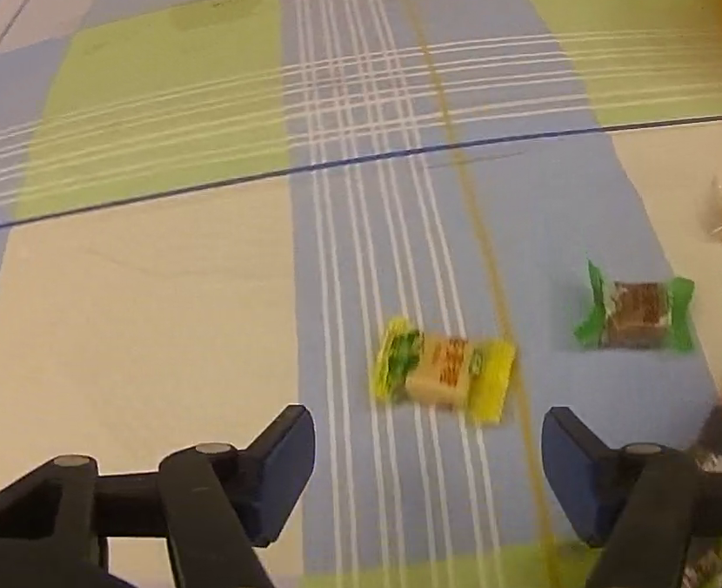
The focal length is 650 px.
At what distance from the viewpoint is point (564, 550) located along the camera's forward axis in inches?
7.30

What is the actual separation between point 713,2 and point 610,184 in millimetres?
193

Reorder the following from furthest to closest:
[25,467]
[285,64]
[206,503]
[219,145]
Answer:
[285,64] > [219,145] > [25,467] > [206,503]

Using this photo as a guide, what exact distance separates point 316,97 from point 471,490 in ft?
0.687

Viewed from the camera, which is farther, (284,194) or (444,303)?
(284,194)

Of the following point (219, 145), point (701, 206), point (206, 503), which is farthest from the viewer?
point (219, 145)

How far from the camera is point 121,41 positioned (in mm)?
382

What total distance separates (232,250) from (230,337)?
0.138ft

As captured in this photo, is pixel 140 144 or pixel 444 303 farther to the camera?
pixel 140 144

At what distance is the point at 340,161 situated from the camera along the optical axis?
292 millimetres

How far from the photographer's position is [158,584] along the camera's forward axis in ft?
0.628

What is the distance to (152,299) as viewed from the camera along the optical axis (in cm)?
26.1

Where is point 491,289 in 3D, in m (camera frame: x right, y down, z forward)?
(0.049, -0.002, 0.243)

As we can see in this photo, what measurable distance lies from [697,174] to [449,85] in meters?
0.130

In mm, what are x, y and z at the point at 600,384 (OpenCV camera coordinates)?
(83, 32, 215)

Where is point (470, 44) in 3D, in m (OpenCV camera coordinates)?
(0.057, -0.134, 0.330)

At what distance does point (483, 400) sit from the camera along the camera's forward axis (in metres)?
0.212

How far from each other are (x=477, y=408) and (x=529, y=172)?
0.381ft

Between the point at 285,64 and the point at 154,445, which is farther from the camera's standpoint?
the point at 285,64

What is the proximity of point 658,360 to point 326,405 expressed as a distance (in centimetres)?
12.0

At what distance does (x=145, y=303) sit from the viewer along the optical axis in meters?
0.260

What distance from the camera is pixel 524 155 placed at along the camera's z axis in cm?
28.0

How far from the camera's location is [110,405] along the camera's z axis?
23.5 centimetres
